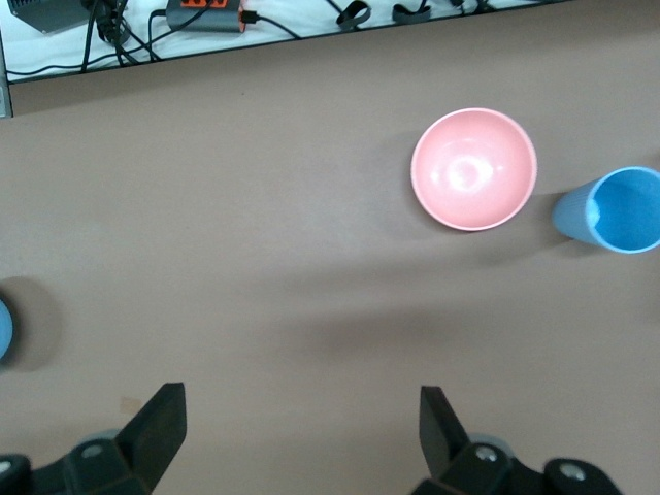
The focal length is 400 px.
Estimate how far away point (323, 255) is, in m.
0.52
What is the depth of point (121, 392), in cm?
55.1
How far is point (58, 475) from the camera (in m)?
0.10
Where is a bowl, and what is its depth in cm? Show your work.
Position in the image: (472, 172)
Endpoints: (411, 169), (536, 169)
Apparent size = 536 - 411 = 125 px
True size ~ 13.6 cm
Distance = focal length * true size / apparent size = 400 * 13.6 / 125 = 43.5 cm
